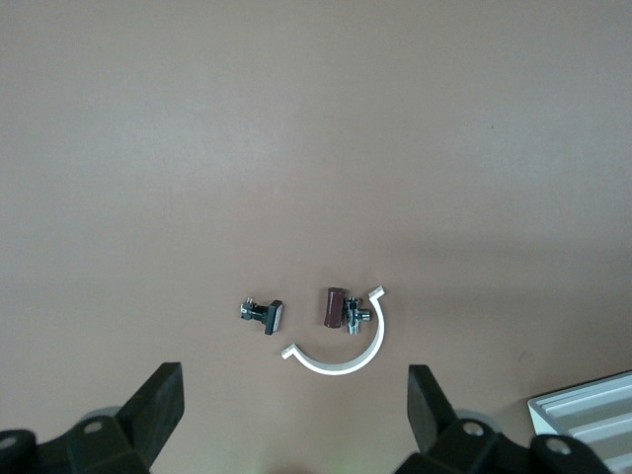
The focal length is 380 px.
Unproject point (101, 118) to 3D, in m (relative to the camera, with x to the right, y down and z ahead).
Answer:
(-0.341, -0.191, 0.594)

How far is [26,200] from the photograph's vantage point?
612 mm

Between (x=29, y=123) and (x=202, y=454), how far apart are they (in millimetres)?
621

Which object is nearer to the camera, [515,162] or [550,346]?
[515,162]

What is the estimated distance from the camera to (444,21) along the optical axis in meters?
0.570

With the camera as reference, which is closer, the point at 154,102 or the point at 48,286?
the point at 154,102

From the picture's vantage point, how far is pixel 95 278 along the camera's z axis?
0.631 m

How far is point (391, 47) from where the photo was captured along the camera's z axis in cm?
57.6

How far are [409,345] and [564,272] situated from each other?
28.2cm

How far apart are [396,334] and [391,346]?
0.073 feet

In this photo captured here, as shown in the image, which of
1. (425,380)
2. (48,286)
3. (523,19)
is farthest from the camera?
(48,286)

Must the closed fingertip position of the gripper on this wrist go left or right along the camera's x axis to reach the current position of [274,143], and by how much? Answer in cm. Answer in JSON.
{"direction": "left", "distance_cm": 6.0}

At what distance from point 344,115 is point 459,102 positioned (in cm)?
17.9

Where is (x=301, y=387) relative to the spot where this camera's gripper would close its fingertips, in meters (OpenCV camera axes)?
(-0.020, 0.189, 0.492)

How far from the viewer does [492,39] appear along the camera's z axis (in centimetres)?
57.4

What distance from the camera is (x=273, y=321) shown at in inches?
24.15

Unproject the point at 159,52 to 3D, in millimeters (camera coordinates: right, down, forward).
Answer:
(-243, -288, 579)

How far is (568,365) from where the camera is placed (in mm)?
650

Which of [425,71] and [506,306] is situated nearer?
[425,71]

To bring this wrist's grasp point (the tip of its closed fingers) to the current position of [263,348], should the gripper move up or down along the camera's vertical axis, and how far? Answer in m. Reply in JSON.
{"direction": "down", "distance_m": 0.118}

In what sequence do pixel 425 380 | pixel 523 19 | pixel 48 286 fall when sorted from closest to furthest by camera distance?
1. pixel 425 380
2. pixel 523 19
3. pixel 48 286

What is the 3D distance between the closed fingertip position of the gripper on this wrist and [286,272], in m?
0.465

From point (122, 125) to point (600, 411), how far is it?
90.8 centimetres

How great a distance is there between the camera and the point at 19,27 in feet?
1.885

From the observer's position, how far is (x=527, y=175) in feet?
1.980

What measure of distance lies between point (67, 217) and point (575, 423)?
90.5cm

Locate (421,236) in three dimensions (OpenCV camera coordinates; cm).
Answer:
(16.5, -0.8, 61.8)
